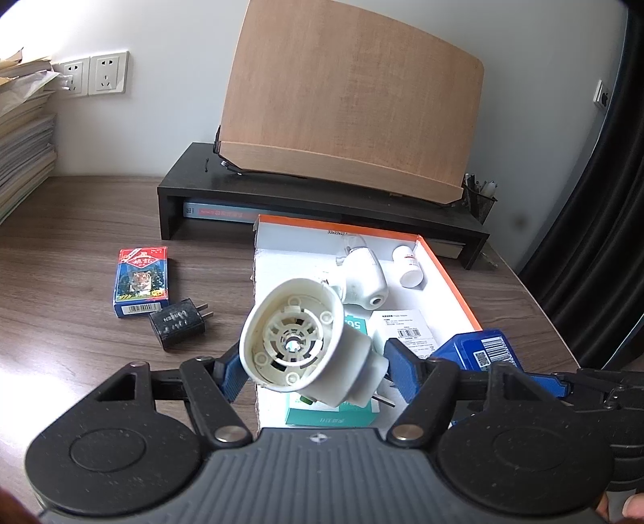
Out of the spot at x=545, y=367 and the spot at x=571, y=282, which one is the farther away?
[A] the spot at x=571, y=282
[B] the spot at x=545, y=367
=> A
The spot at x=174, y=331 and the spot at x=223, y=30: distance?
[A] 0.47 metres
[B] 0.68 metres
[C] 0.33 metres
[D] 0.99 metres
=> A
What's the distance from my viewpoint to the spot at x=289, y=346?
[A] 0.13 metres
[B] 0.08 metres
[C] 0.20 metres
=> A
